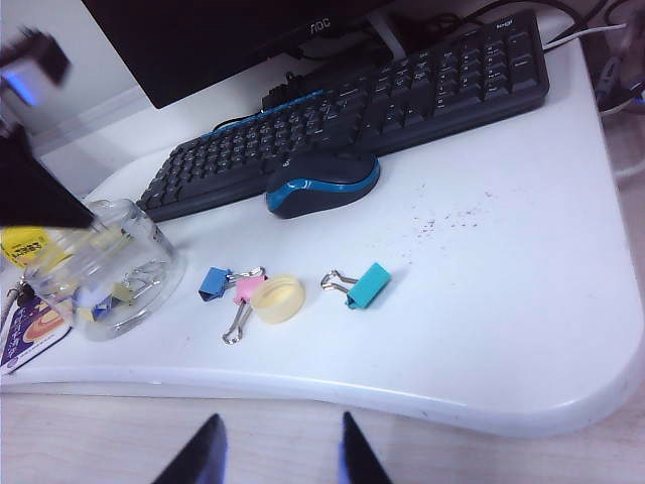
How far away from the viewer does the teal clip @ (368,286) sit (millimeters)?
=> It's about 249 millimeters away.
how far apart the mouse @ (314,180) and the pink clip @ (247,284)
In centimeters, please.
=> Best guess: 9.5 centimeters.
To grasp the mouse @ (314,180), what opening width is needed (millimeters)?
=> 46 millimeters wide.
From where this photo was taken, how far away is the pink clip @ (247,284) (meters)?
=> About 0.309 meters.
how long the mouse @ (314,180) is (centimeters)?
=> Approximately 9.2 centimeters.
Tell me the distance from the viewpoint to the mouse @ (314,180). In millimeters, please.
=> That's 346 millimeters.
